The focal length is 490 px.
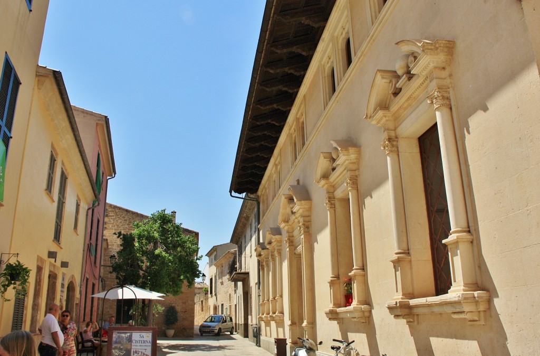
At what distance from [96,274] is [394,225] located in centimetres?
1932

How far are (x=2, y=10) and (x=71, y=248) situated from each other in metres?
9.25

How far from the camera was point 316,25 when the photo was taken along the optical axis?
459 inches

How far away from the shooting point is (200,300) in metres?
65.8

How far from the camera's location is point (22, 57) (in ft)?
26.3

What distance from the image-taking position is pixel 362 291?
826 centimetres

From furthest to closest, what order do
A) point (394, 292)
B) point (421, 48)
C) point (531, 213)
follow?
point (394, 292) → point (421, 48) → point (531, 213)

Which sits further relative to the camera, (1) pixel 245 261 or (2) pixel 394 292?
(1) pixel 245 261

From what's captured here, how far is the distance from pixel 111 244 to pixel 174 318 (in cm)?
660

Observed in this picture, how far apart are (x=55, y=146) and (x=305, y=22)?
6503mm

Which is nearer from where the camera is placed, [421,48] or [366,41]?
[421,48]

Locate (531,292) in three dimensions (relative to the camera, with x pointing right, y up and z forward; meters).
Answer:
(2.26, -0.98, 4.19)

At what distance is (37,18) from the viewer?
8891 mm

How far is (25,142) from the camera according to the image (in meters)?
8.34

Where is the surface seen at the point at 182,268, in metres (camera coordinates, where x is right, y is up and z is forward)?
(-4.53, -4.70, 25.25)

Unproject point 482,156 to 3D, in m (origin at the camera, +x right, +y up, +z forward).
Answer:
(2.18, 0.23, 5.00)

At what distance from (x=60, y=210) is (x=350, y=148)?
26.1 ft

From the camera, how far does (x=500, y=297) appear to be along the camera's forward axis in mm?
4609

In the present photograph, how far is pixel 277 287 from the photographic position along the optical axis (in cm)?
1664

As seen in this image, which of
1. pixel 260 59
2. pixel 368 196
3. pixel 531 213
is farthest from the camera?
pixel 260 59

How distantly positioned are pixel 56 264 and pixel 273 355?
8168 millimetres

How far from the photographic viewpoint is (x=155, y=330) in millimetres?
8273

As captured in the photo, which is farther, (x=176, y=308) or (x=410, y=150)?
(x=176, y=308)
